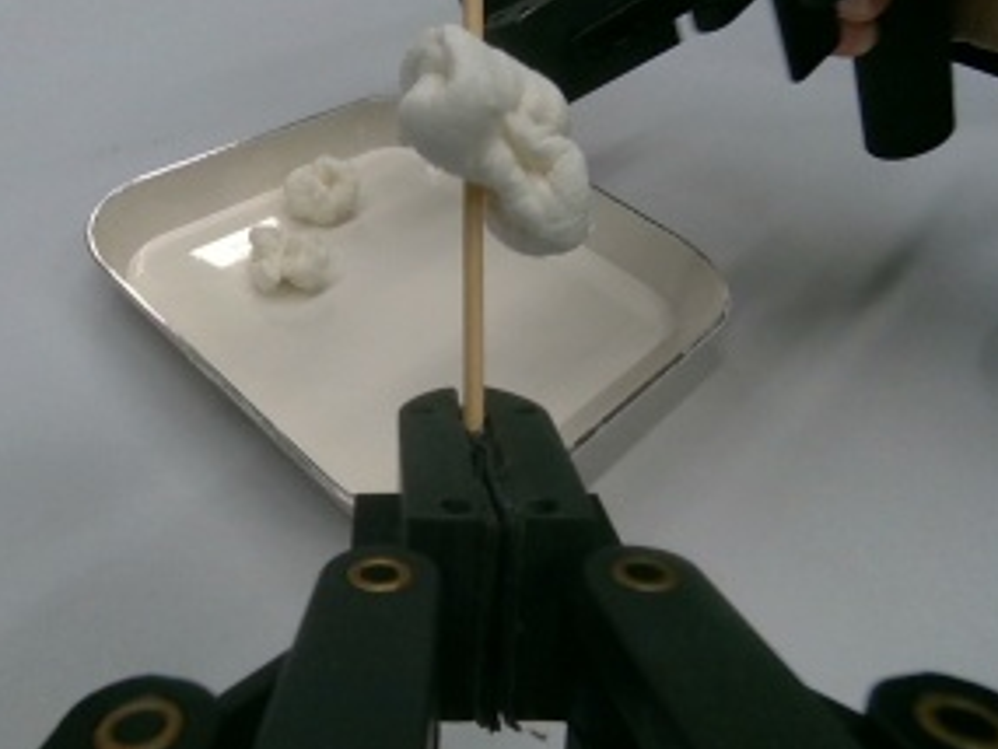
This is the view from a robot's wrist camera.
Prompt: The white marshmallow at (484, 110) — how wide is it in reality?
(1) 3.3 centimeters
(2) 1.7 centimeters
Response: 2

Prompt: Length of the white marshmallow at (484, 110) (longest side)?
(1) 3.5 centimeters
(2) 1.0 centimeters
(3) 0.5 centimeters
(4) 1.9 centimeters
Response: 1

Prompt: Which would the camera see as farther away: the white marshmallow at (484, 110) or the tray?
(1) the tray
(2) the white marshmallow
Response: 1

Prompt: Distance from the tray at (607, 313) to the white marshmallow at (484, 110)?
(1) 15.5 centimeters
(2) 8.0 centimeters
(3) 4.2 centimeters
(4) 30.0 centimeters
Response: 1

